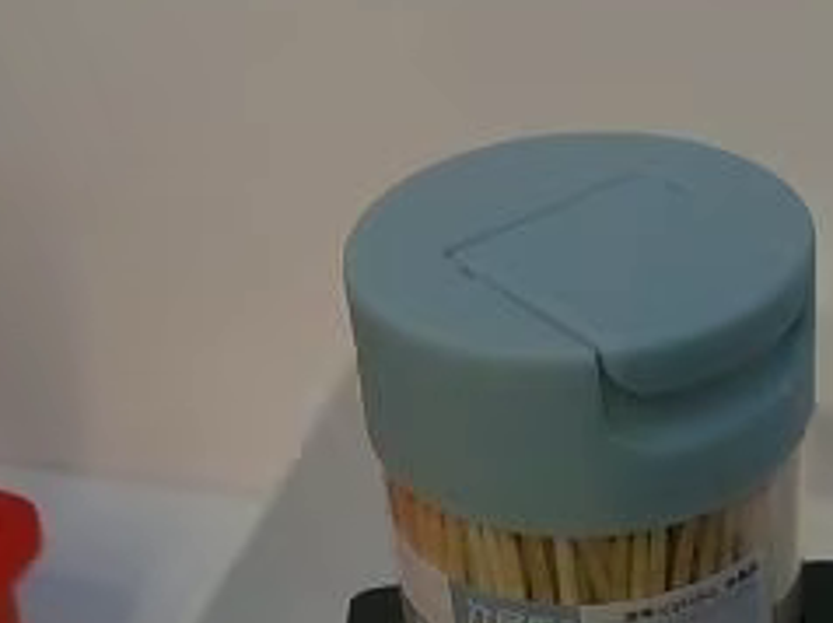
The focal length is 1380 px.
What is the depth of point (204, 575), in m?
0.432
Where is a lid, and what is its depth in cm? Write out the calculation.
Pixel: (586, 302)
Edges: (355, 334), (810, 334)
Apparent span = 810 - 355 = 455 px
Real span: about 4.2 cm
Depth = focal length * real span / apparent span = 1380 * 4.2 / 455 = 12.7 cm
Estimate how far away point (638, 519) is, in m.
0.122
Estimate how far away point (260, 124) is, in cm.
40.1
